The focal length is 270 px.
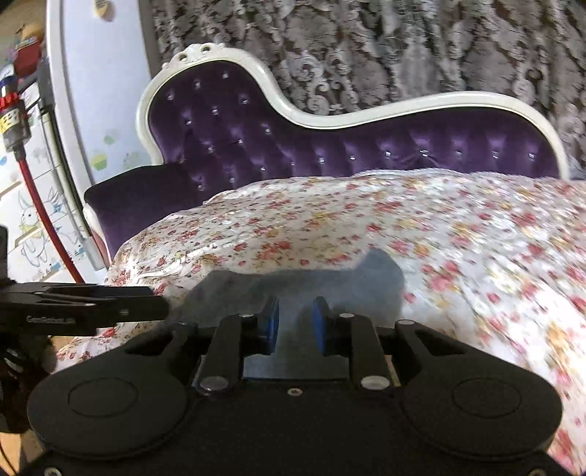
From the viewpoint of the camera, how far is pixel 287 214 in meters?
0.524

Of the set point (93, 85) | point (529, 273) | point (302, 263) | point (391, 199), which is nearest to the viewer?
point (529, 273)

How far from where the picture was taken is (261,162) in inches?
31.15

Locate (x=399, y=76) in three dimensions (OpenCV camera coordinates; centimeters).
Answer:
(25.0, -39.9, 54.6)

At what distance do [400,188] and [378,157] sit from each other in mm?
170

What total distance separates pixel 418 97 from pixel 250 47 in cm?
53.6

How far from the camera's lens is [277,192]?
2.153 ft

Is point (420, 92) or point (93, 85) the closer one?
point (420, 92)

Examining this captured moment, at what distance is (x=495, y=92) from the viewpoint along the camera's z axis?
0.449 metres

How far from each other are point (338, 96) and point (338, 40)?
17.4cm

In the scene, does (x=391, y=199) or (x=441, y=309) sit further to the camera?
(x=391, y=199)

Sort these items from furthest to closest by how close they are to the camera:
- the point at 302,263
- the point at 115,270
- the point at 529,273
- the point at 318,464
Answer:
the point at 115,270 > the point at 302,263 > the point at 529,273 > the point at 318,464

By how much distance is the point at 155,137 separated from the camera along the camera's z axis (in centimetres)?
74.9

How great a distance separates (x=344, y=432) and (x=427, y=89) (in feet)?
2.322

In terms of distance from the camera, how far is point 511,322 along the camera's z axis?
0.189 m

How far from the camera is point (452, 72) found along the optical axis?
18.80 inches

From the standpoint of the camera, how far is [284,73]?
0.721m

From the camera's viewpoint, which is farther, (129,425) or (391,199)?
(391,199)

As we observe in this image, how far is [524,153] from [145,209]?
0.982 m

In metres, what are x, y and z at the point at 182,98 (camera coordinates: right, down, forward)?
(-0.364, -0.454, 0.736)

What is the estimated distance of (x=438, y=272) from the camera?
271 mm

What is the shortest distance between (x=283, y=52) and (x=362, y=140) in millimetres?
364

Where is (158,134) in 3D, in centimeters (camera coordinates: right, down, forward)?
(-44.0, -33.9, 74.7)
